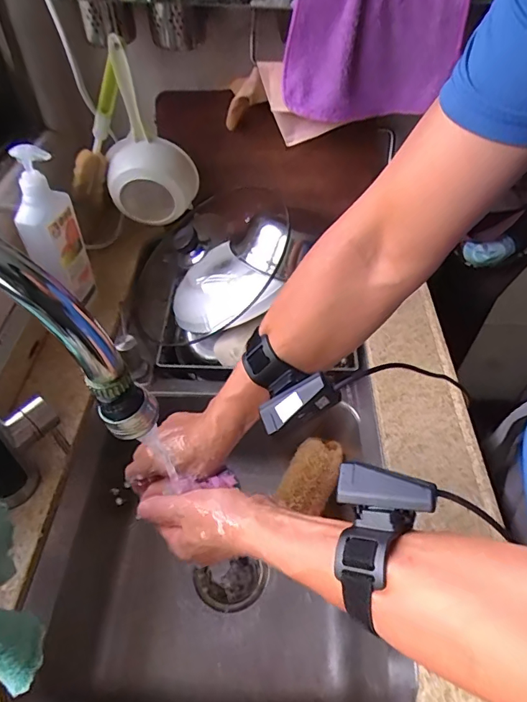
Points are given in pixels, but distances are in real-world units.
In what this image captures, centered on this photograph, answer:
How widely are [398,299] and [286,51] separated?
15.76 inches

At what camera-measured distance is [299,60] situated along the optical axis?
0.574m

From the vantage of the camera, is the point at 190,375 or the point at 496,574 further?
the point at 190,375

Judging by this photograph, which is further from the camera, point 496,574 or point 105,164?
point 105,164

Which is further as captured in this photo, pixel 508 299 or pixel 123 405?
pixel 508 299

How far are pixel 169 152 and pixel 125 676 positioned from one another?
711mm

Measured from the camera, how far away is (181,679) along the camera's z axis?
56.4 cm

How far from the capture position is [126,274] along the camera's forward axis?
32.11 inches

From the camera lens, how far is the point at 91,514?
2.133ft

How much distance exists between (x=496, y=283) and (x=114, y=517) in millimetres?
778

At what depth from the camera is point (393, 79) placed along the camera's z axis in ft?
1.906

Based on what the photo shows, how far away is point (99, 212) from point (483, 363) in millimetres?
1052

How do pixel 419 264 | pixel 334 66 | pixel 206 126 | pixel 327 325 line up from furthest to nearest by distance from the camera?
pixel 206 126
pixel 334 66
pixel 327 325
pixel 419 264

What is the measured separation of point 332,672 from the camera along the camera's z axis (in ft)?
1.839

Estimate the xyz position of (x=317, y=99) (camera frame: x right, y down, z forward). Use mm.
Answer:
(70, -326, 588)

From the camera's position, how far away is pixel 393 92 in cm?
59.1

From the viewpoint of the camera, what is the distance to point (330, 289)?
364 mm

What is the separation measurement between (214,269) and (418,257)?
47.1cm

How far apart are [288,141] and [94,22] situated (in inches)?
11.55

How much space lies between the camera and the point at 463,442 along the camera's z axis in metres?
0.560

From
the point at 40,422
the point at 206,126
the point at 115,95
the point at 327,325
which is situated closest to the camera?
the point at 327,325

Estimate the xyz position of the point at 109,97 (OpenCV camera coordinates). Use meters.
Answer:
(-0.214, -0.353, 0.632)

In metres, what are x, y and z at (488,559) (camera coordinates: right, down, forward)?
(0.137, 0.127, 0.278)
